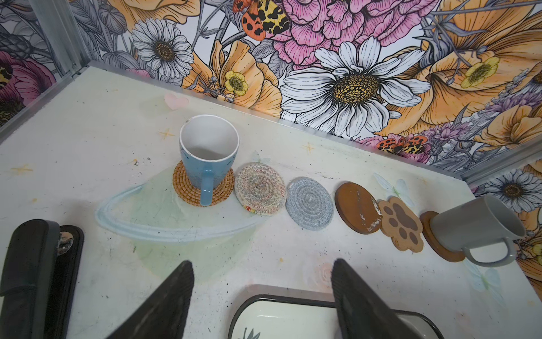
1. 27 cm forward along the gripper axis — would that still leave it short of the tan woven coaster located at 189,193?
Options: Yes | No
No
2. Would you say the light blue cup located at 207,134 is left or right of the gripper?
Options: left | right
left
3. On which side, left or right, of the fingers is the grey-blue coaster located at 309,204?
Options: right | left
right
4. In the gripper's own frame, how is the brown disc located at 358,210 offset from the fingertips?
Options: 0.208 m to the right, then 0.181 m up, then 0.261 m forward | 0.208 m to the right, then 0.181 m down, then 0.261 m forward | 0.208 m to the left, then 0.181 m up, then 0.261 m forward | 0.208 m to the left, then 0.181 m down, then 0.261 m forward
0.208 m to the right, then 0.181 m down, then 0.261 m forward
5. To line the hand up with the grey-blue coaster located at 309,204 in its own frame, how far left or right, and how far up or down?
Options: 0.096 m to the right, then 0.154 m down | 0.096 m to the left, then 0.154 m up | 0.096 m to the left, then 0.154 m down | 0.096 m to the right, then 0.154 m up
0.096 m to the right, then 0.154 m down
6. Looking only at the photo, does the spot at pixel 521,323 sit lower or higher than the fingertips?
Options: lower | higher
lower
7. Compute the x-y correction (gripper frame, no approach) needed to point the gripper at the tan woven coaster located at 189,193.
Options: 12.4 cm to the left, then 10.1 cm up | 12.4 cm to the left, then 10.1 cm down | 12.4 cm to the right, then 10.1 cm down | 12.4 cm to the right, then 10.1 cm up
12.4 cm to the left, then 10.1 cm down
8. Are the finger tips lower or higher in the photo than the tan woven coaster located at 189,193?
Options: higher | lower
lower
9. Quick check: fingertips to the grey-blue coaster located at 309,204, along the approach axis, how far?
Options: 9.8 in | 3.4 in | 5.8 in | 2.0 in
9.8 in
